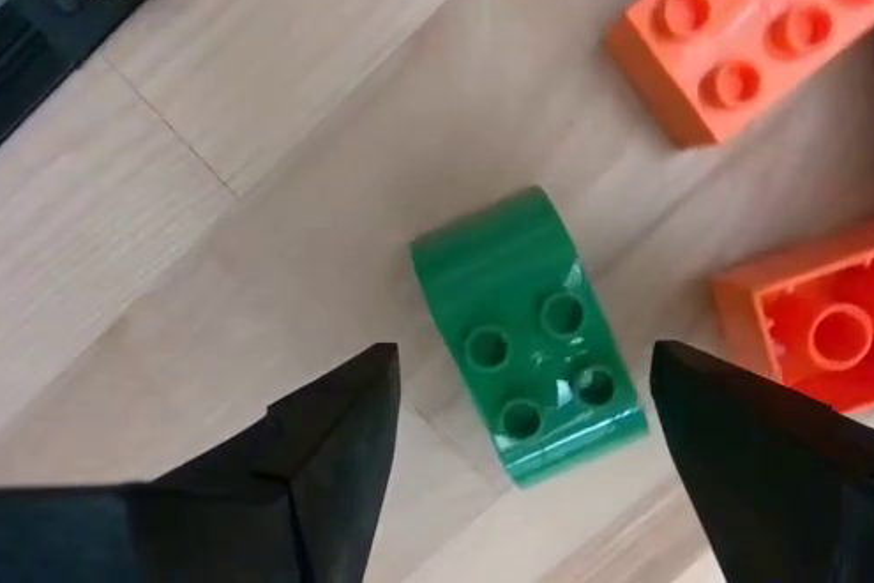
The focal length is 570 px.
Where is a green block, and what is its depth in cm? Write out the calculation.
Position in the image: (528, 336)
Edge pixels: (473, 214), (582, 457)
Span in pixels = sqrt((582 - 473)**2 + (457 - 214)**2) = 266 px
Real span ~ 5.4 cm
Depth = focal length * real span / span in pixels = 570 * 5.4 / 266 = 11.6 cm
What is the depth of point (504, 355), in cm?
10.9
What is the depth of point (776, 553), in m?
0.069
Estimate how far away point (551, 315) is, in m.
0.108
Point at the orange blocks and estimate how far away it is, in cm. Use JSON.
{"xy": [754, 27], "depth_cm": 10.8}
